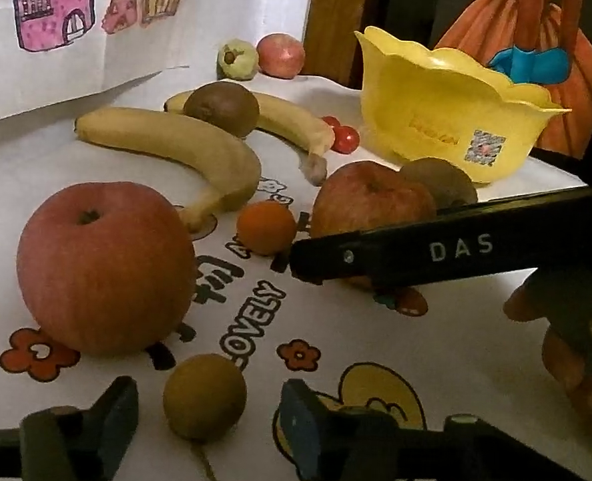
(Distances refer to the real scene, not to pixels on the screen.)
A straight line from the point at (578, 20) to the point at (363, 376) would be 1.142 m long.
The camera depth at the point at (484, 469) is 0.081 m.
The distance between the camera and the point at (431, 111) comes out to 0.382 m.
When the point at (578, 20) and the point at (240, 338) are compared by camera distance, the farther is the point at (578, 20).
